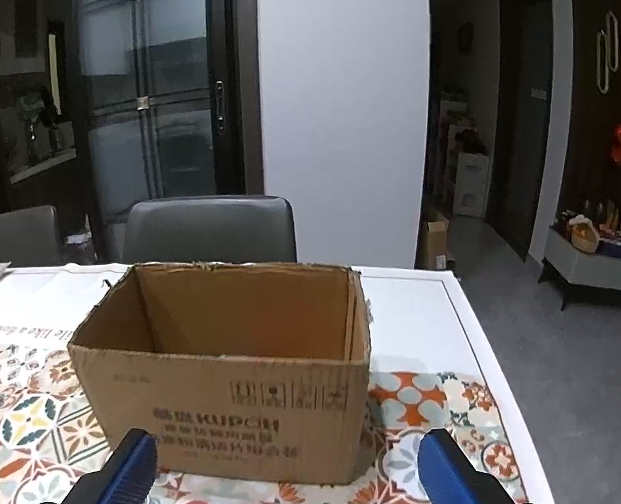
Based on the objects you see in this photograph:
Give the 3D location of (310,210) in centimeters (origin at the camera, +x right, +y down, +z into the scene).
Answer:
(0.2, -16.0, 150.7)

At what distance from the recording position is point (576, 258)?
1.85 m

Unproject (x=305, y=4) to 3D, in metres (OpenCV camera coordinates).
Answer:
(-0.003, -0.885, 1.190)

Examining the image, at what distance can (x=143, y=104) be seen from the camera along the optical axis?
145.5 cm

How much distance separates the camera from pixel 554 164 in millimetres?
2199

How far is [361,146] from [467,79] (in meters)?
2.96

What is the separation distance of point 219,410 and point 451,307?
0.45m

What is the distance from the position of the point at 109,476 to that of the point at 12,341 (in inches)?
24.53

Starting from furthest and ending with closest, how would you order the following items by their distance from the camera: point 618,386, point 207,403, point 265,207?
1. point 618,386
2. point 265,207
3. point 207,403

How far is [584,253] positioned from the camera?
1.84 meters

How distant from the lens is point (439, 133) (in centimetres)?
369.3

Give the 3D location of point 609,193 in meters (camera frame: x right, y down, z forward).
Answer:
(1.950, -0.487, 2.016)

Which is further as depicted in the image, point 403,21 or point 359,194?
point 359,194

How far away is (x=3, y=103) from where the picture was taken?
80.86 inches

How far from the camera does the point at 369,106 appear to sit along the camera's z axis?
1335mm

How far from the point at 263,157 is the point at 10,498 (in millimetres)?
1329

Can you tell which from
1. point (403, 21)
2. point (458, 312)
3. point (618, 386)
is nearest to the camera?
point (458, 312)

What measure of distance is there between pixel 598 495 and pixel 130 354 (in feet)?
4.85

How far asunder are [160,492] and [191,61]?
1511 mm

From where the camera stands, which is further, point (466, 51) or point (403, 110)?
point (466, 51)

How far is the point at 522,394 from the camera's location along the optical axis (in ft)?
4.49

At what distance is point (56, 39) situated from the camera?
2.75 meters

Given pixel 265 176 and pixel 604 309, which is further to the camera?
pixel 604 309
